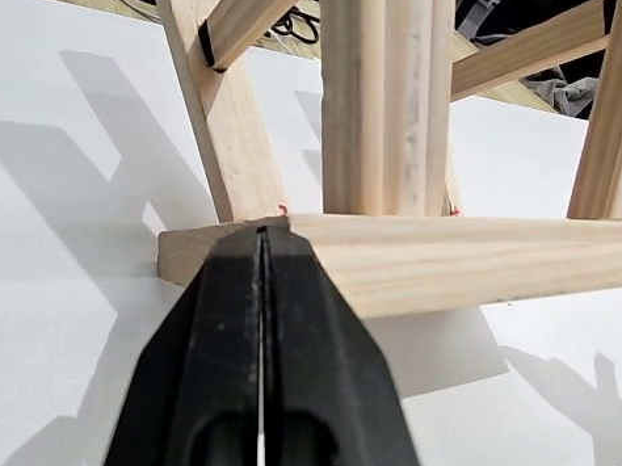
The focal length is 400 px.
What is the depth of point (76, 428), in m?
0.153
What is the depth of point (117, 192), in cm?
23.7
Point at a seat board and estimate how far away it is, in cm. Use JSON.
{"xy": [475, 263], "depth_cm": 12.0}
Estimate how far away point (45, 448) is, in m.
0.145
